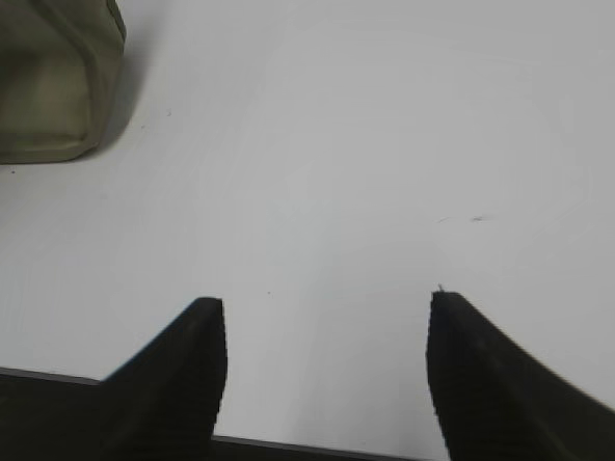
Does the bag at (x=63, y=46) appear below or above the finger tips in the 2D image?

Above.

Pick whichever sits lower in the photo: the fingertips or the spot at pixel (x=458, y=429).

The spot at pixel (x=458, y=429).

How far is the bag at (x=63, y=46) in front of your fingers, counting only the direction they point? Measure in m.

0.288 m.

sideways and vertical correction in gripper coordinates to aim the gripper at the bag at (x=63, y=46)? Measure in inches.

7.1 in left, 1.6 in up.

